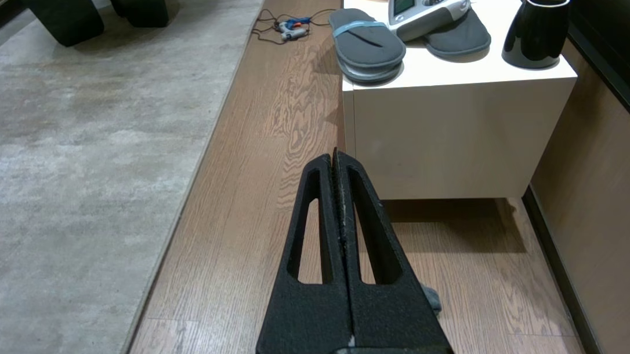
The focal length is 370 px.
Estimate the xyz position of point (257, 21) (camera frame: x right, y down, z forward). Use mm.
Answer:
(-292, -767, 1827)

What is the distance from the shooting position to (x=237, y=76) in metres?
1.494

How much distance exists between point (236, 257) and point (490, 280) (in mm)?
578

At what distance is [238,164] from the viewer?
3.737ft

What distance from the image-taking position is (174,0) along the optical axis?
2126mm

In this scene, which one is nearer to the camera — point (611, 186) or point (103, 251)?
point (611, 186)

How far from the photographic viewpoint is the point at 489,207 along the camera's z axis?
3.060 feet

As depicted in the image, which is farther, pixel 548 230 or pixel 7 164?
pixel 7 164

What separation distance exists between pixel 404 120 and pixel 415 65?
3.97 inches

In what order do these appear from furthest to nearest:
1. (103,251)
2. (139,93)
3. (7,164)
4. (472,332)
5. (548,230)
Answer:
(139,93), (7,164), (103,251), (548,230), (472,332)

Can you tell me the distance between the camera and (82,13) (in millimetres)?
1788

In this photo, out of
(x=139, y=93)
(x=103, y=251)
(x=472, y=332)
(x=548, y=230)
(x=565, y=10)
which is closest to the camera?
(x=565, y=10)

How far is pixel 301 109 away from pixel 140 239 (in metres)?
0.670

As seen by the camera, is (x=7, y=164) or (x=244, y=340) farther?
(x=7, y=164)

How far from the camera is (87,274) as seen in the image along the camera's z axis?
2.969 ft

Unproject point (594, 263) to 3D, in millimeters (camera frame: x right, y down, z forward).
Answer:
(498, 154, 677)

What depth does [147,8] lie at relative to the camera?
183.1 centimetres

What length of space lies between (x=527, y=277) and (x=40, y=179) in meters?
1.408

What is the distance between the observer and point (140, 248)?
94.5 cm

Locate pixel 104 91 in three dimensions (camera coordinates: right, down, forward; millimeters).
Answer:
(-878, -355, 1508)

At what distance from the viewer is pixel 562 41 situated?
2.098 ft

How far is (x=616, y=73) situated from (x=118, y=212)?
1169mm

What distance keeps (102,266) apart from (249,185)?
0.431m
